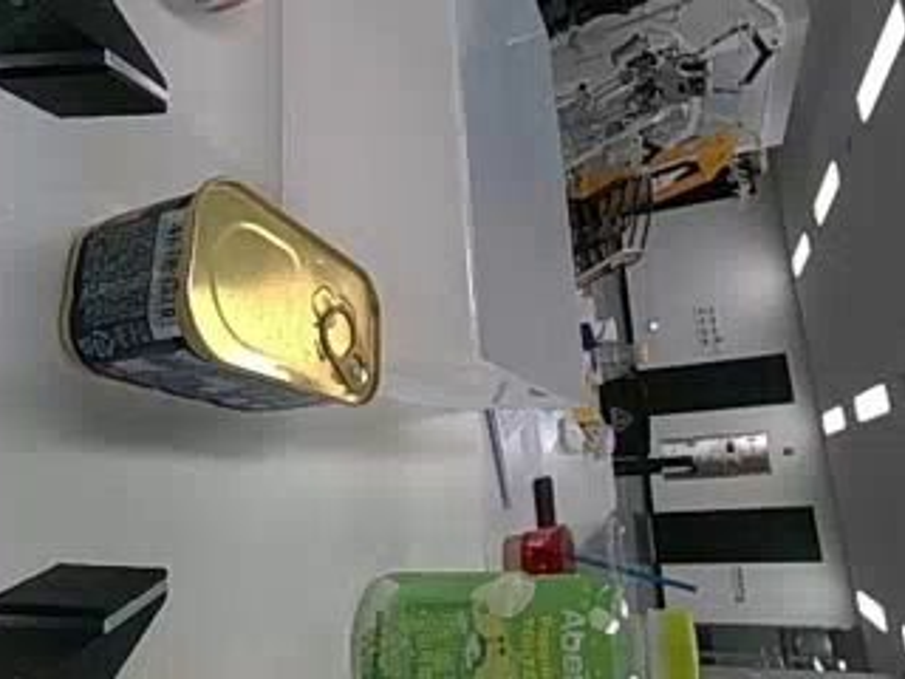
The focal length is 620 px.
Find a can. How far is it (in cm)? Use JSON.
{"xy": [219, 312], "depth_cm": 16.4}
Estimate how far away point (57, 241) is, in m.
0.174
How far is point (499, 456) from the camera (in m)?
0.852
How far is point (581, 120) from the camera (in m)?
4.474
